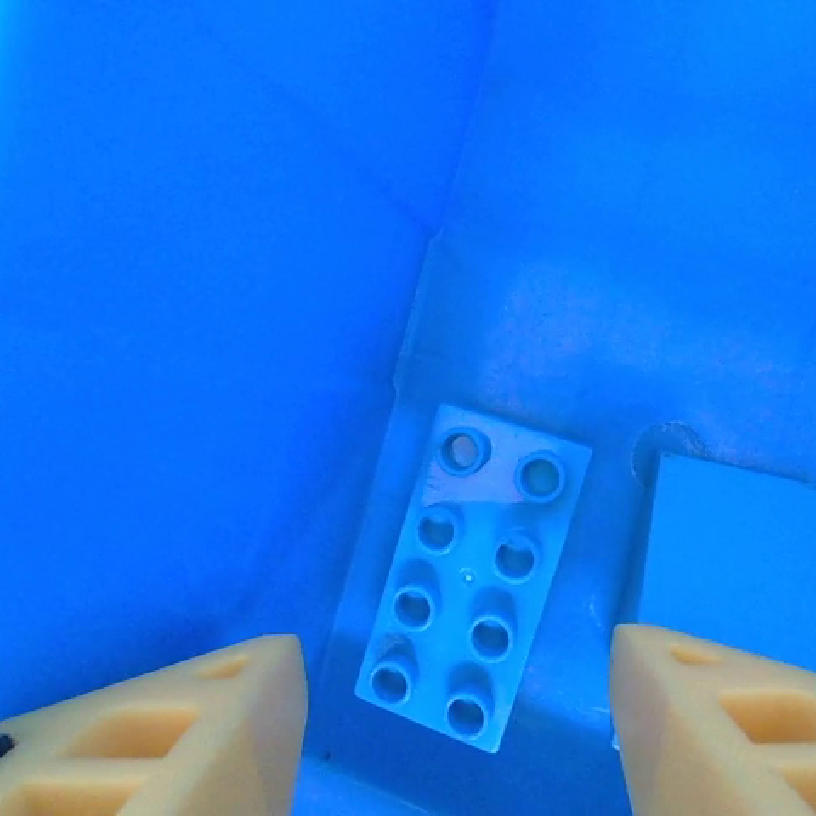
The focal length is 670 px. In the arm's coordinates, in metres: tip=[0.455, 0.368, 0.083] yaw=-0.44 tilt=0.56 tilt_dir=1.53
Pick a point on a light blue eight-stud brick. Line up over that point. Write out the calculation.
Light blue eight-stud brick: at (473, 577)
Spot straight below the gripper: (501, 603)
Offset right in the image: about -0.006 m
Offset up in the image: about 0.005 m
Image right, in the arm's axes = (cos(yaw), sin(yaw)) = (cos(-0.44), sin(-0.44)) = (0.905, -0.426)
Image up, in the arm's axes = (-sin(yaw), cos(yaw)) = (0.426, 0.905)
Move = offset right * image right + offset up * image up = -0.006 * (0.905, -0.426) + 0.005 * (0.426, 0.905) = (-0.003, 0.007) m
Goal = tip + move = (0.455, 0.368) + (-0.003, 0.007) = (0.452, 0.375) m
Length of the move = sqrt((-0.003)^2 + 0.007^2) = 0.008 m
Lined up to begin with (within 0.02 m)? 0.008 < 0.02, so yes
